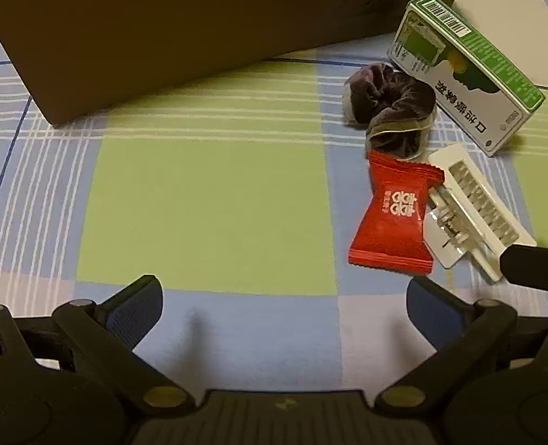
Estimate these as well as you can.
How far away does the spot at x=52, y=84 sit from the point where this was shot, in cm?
21.3 centimetres
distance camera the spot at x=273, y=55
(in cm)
27.9 centimetres
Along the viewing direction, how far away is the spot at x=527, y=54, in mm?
316 millimetres
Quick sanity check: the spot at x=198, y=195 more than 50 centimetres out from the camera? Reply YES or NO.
NO
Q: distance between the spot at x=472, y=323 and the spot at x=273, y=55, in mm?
247 millimetres
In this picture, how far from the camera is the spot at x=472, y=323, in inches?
3.4 inches
